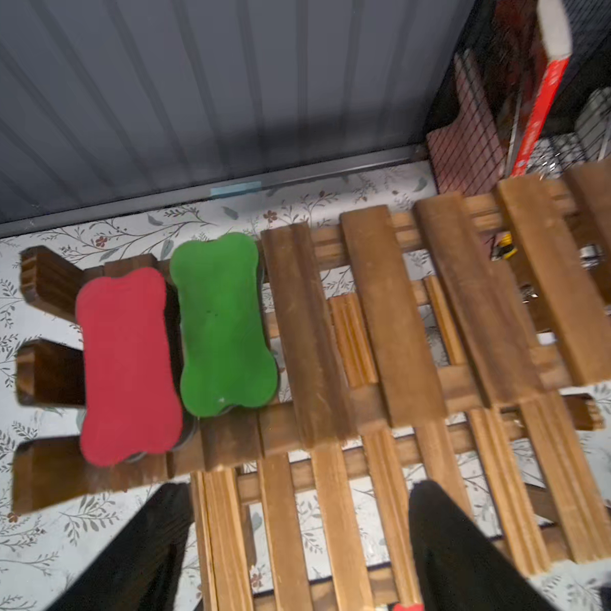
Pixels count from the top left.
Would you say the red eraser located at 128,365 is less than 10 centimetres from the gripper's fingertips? Yes.
